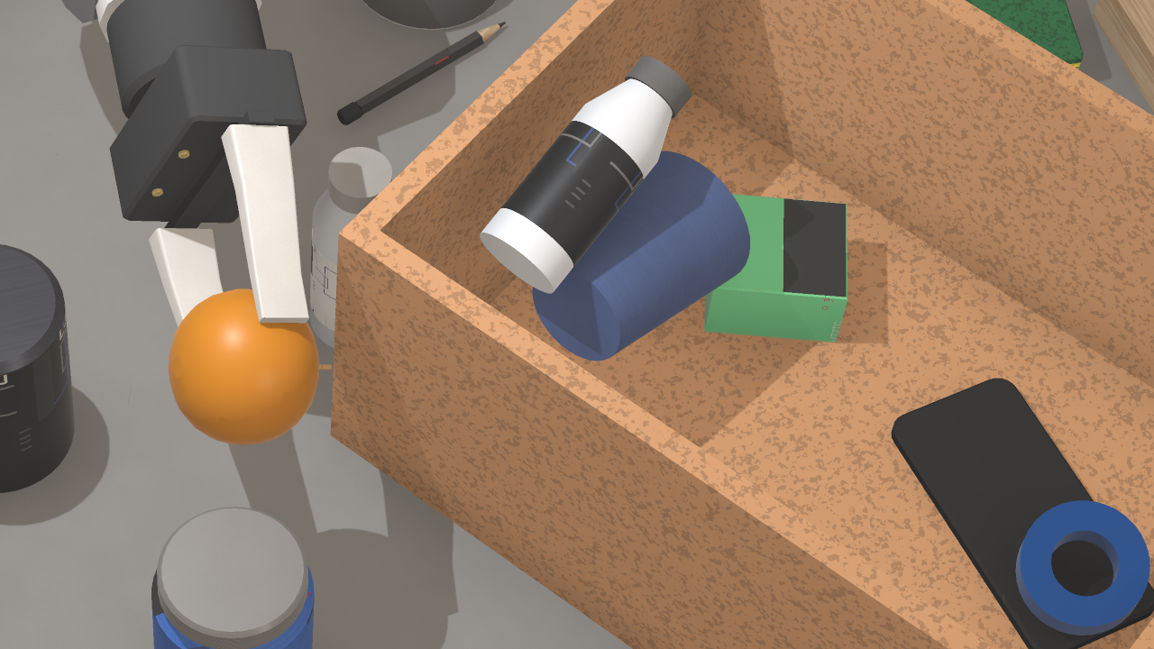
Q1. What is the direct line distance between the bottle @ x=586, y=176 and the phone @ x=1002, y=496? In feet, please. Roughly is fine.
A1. 1 ft

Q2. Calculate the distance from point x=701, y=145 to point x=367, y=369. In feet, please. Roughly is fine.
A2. 1 ft

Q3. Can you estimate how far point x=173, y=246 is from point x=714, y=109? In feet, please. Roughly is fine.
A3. 1 ft

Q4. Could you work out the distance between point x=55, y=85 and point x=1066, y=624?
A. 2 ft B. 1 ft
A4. A

